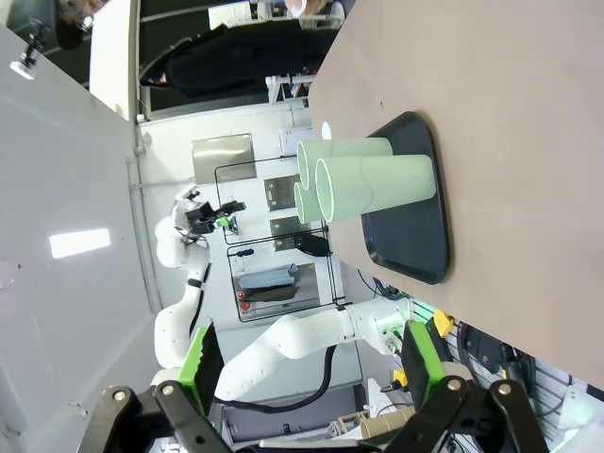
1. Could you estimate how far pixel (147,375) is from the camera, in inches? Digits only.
132.2
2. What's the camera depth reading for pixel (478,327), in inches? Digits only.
15.8
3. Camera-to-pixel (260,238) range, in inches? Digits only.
169.8
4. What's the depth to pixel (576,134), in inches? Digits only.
8.3
